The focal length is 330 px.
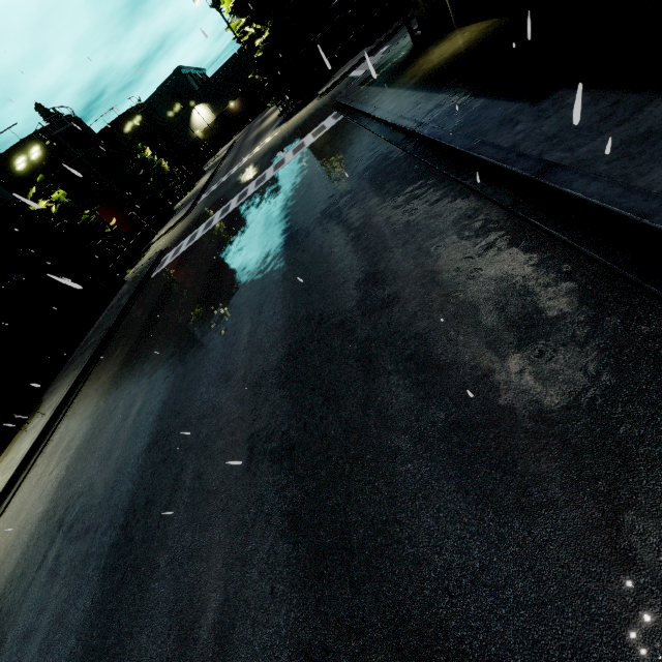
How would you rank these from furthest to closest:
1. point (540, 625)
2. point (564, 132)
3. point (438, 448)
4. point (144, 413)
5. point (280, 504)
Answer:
point (144, 413) > point (564, 132) > point (280, 504) > point (438, 448) > point (540, 625)

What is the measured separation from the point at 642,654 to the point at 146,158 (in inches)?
2303

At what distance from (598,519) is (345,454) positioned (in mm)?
2288

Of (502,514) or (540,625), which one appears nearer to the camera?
(540,625)

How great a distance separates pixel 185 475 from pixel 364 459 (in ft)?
11.2

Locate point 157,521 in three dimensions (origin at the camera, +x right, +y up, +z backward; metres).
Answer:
(-2.67, -2.94, -5.11)

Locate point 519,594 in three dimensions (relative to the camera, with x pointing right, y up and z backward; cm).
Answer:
(130, -181, -228)

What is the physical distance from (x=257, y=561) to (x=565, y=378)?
12.0ft

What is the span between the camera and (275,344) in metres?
6.37

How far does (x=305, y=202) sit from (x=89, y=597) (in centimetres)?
1072

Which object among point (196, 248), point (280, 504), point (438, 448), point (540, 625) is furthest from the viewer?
point (196, 248)

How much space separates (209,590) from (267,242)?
9179 millimetres

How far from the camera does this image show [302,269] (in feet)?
25.7

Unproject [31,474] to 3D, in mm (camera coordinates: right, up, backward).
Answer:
(-9209, -4406, -10180)

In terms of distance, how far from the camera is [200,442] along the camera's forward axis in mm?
5797

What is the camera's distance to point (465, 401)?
133 inches

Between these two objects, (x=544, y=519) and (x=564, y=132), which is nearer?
(x=544, y=519)

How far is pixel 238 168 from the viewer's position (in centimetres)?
3061

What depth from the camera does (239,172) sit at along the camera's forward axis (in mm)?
28031

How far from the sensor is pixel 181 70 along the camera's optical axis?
70125mm

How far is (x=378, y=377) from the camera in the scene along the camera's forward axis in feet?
14.1

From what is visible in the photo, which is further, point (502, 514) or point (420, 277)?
point (420, 277)

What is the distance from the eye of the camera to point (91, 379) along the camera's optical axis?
43.5 ft
